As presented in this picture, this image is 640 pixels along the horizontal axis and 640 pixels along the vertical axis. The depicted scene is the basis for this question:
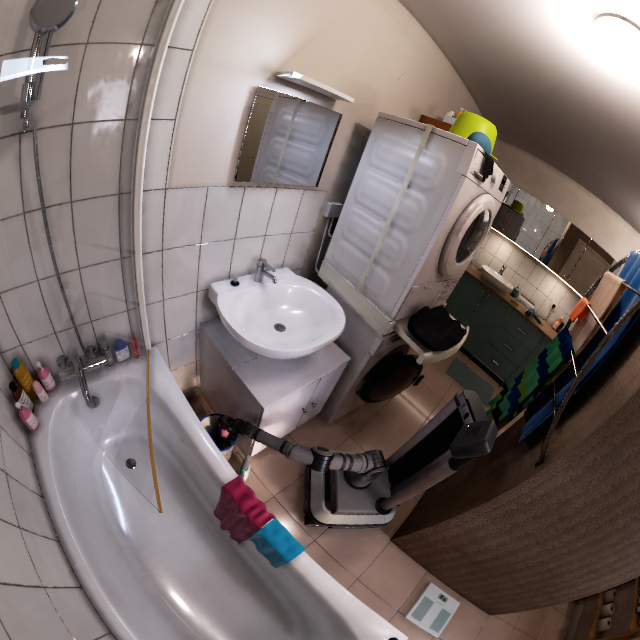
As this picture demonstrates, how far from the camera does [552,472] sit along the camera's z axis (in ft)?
1.87

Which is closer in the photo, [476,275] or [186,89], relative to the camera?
[186,89]

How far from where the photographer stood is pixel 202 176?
2.730 ft

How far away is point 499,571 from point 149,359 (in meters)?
1.92

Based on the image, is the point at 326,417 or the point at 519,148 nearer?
the point at 326,417

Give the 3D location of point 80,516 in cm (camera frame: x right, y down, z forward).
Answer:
(-84.2, 69.1, 53.4)

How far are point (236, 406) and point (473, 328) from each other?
8.608 feet

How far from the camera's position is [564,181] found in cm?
191.3

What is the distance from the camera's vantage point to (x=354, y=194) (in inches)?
47.86

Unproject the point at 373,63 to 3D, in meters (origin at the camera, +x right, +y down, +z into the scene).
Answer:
(0.251, -1.204, 0.893)

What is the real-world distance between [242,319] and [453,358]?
2.52 metres

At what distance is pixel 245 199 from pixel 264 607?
170.8 centimetres

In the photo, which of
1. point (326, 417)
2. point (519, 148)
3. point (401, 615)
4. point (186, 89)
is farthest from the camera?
point (519, 148)

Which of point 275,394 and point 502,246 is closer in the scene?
point 275,394

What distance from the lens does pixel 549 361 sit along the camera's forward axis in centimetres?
80.7

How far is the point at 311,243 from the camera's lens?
1.52 meters

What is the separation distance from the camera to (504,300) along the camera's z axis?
243.5 cm

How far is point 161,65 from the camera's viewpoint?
1.396 ft

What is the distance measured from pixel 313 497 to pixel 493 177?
5.554ft

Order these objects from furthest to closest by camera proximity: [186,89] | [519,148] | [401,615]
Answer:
1. [519,148]
2. [401,615]
3. [186,89]

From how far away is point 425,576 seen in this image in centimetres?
104.2

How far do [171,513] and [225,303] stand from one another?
0.98 metres

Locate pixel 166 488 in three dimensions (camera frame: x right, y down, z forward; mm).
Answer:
(-703, 771, 973)
